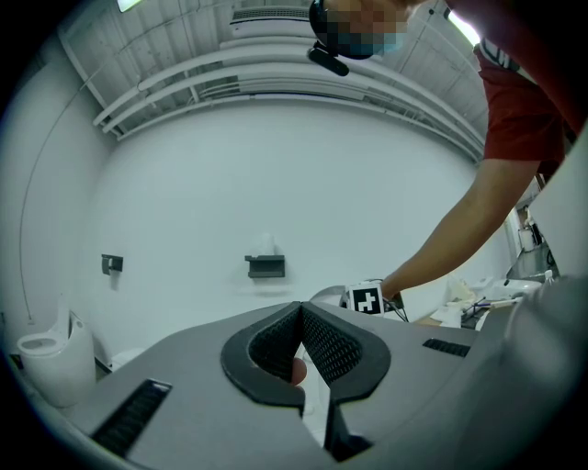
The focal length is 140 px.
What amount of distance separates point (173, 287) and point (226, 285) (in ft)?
1.013

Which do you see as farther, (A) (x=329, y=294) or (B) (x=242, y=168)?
(B) (x=242, y=168)

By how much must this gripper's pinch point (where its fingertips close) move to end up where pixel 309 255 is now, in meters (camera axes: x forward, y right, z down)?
(0.543, 0.045, 0.052)

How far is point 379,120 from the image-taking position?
1.095 m

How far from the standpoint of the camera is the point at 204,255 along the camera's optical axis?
60.3cm

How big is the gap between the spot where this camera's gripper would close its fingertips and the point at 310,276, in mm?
539

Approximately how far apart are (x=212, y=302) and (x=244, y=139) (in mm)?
1020

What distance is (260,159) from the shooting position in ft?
2.587

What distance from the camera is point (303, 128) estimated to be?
2.993ft

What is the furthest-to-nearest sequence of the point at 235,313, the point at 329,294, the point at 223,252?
the point at 223,252, the point at 235,313, the point at 329,294

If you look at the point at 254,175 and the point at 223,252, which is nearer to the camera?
the point at 223,252

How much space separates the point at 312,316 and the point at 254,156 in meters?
0.935

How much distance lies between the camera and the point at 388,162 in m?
0.904

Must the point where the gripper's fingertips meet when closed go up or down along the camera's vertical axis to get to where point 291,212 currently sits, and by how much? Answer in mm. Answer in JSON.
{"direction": "up", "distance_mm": 162}

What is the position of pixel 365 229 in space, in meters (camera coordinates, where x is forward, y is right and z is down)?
(0.720, 0.369, -0.025)

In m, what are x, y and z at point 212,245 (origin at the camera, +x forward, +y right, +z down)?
(0.621, -0.420, 0.059)

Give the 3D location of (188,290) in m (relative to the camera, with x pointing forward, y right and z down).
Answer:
(0.548, -0.534, 0.280)

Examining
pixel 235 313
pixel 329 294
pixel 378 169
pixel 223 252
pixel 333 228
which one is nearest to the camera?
pixel 329 294

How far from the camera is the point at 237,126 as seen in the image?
2.862ft

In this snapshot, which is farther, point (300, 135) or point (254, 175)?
point (300, 135)

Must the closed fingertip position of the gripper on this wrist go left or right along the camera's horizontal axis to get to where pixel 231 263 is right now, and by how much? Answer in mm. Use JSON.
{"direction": "left", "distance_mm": 322}

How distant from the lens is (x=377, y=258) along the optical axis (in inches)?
26.70

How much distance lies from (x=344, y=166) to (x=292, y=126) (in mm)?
526

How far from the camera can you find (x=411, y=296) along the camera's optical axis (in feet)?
2.063

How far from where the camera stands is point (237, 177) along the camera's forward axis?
73.7 cm

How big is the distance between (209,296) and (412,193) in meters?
1.439

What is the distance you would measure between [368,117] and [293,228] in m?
1.430
